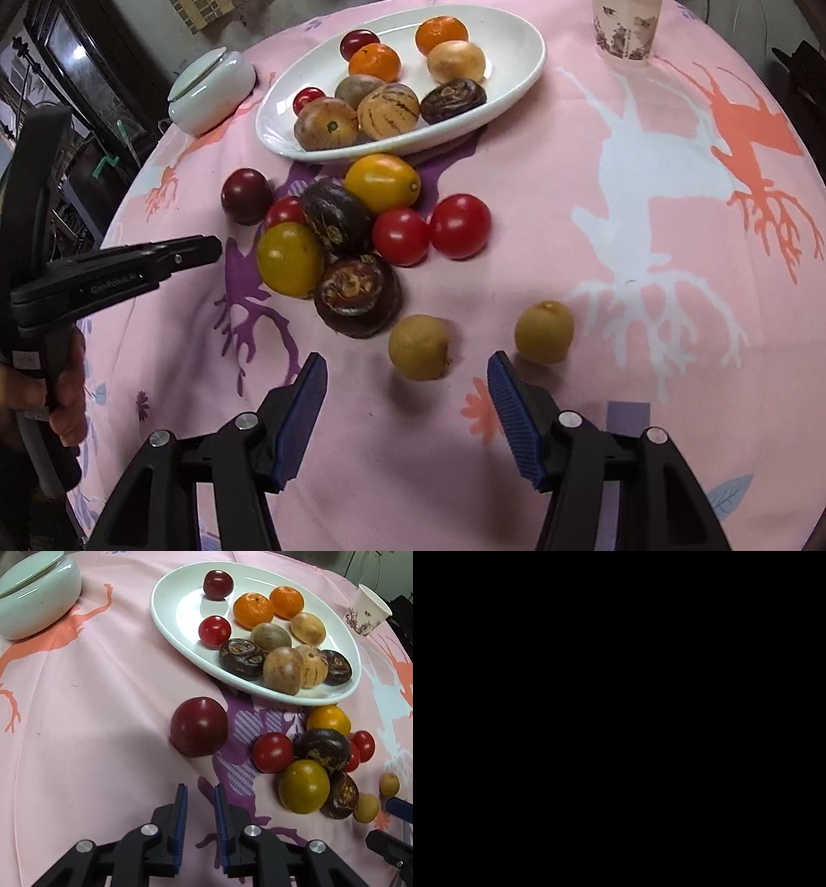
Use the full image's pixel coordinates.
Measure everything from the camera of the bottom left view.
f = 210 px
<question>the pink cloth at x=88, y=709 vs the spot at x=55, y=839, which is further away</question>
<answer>The more distant is the pink cloth at x=88, y=709.</answer>
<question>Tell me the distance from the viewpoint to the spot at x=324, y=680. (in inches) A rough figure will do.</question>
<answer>I'd say 7 in.</answer>
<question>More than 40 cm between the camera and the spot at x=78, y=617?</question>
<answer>no</answer>
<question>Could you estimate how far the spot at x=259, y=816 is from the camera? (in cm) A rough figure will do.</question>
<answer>It's roughly 14 cm from the lens.</answer>
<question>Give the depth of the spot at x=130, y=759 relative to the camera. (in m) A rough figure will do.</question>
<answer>The camera is 0.14 m from the spot at x=130, y=759.</answer>
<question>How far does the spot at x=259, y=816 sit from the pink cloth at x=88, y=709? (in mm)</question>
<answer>~159 mm</answer>
